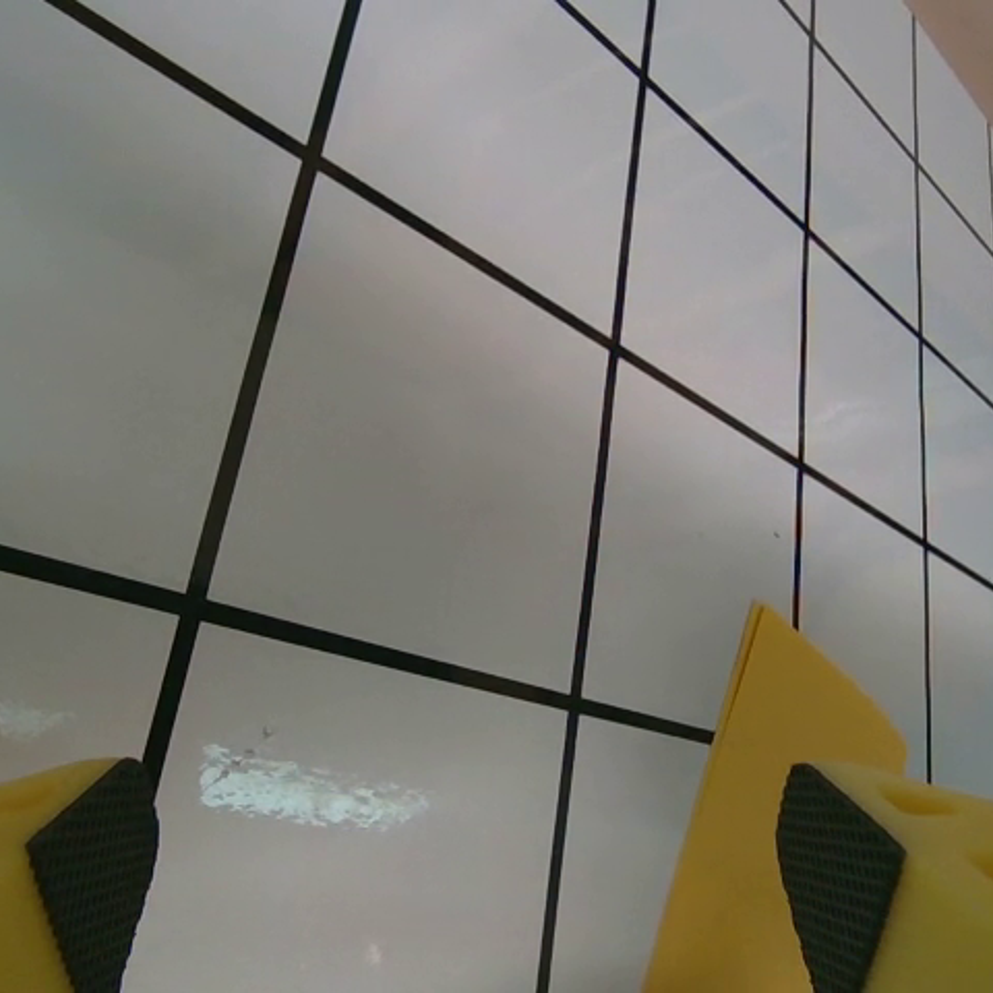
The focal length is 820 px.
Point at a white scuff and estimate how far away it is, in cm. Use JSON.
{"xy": [245, 785], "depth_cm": 14.8}
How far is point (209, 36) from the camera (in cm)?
16.7
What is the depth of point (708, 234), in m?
0.274
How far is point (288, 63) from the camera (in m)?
0.178
